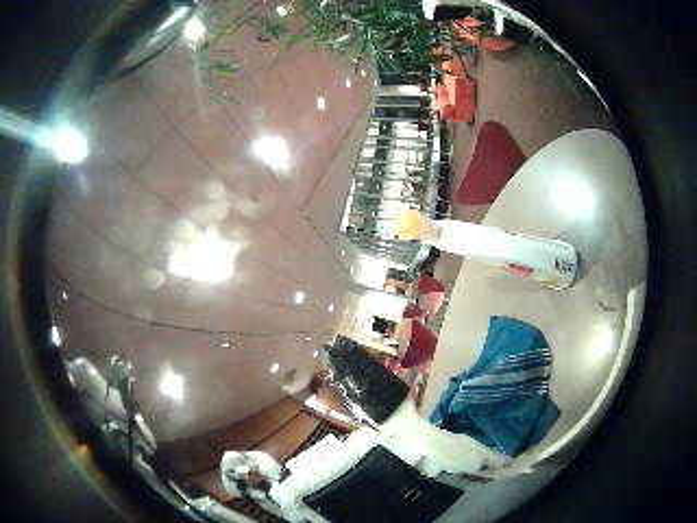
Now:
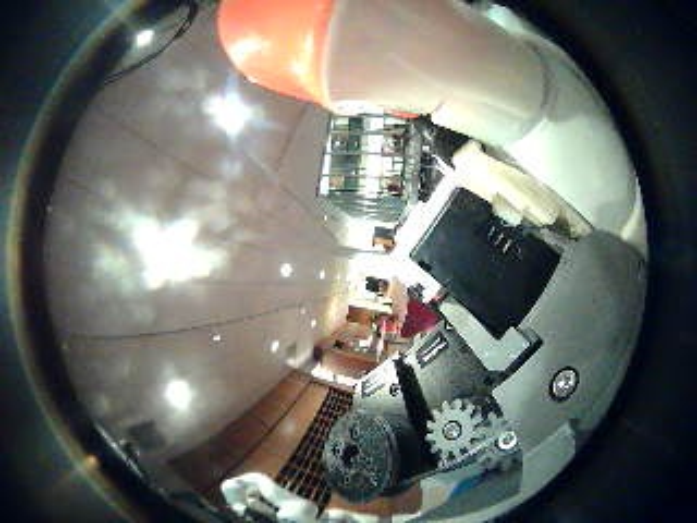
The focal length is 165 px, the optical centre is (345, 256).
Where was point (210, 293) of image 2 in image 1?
[223, 301]
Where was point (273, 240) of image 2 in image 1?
[292, 267]
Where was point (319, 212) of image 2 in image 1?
[336, 247]
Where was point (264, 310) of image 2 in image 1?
[272, 330]
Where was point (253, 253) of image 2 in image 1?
[273, 276]
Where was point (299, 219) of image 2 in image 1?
[318, 251]
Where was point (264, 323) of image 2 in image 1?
[268, 343]
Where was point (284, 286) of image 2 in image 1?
[294, 311]
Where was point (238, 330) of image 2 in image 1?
[242, 343]
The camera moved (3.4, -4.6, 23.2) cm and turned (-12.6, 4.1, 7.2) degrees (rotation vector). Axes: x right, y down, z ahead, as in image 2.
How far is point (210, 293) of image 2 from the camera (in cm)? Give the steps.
In image 1: (223, 301)
Lens distortion: too large to triangulate
Estimated depth ≈ 185.1 cm
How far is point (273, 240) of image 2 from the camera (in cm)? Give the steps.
In image 1: (292, 267)
Lens distortion: small
Without the rotation = (292, 267) rotated by (12.6, -4.1, -7.2) degrees = (278, 238)
Shift in x = 278 - 273 = 5 px, too small to triangulate
Estimated depth ≈ 302.5 cm
